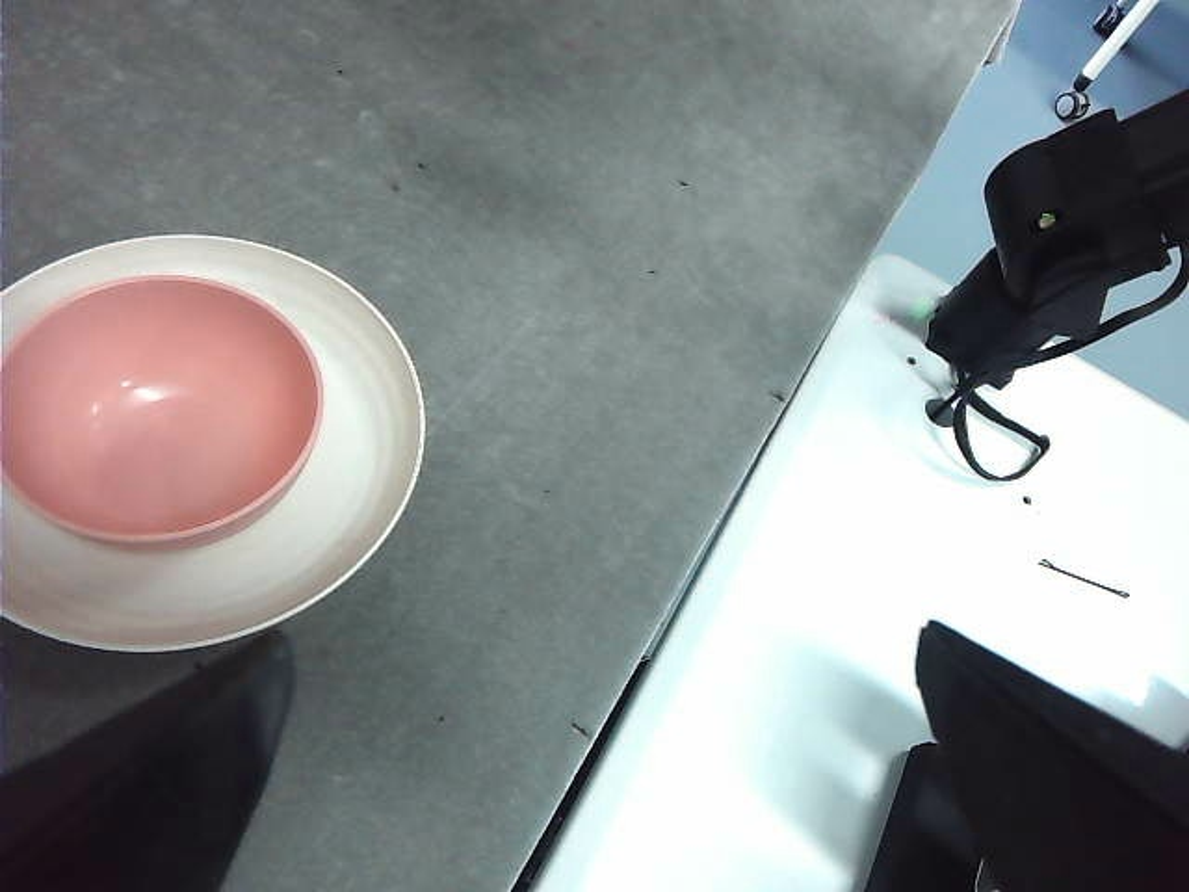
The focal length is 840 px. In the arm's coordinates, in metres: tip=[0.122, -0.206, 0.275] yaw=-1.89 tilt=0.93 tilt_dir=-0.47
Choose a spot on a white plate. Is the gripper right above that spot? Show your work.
White plate: at (77, 590)
Going straight down, the gripper lands at: (483, 859)
Offset right in the image ≈ -0.170 m
Offset up in the image ≈ 0.092 m
Image right, in the arm's axes = (cos(yaw), sin(yaw)) = (cos(-1.89), sin(-1.89)) = (-0.314, -0.949)
Image up, in the arm's axes = (-sin(yaw), cos(yaw)) = (0.949, -0.314)
Move = offset right × image right + offset up × image up = -0.170 × (-0.314, -0.949) + 0.092 × (0.949, -0.314) = (0.141, 0.132) m
New position = tip + move = (0.122, -0.206) + (0.141, 0.132) = (0.263, -0.074) m
Distance to move = √(0.141² + 0.132²) = 0.193 m
Lined up (within 0.02 m)? 0.193 ≥ 0.02, so no
